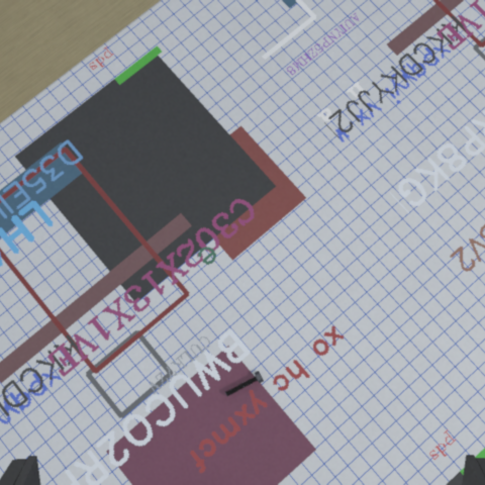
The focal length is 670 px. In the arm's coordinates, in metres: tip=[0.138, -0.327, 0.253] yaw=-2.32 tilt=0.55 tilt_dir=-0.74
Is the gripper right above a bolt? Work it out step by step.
Bolt: at (246, 384)
Where the gripper would land: (257, 405)
Error right in the picture ≈ -0.007 m
Error up in the picture ≈ 0.012 m
Picture right, in the arm's axes = (cos(yaw), sin(yaw)) = (cos(-2.32), sin(-2.32)) = (-0.681, -0.732)
Picture up, in the arm's axes = (-sin(yaw), cos(yaw)) = (0.732, -0.681)
Move = error right × picture right + error up × picture up = -0.007 × (-0.681, -0.732) + 0.012 × (0.732, -0.681) = (0.014, -0.003) m
Target = tip + move = (0.138, -0.327) + (0.014, -0.003) = (0.152, -0.330) m
Distance to move = √(0.014² + (-0.003)²) = 0.014 m
Lined up (within 0.02 m)? 0.014 < 0.02, so yes
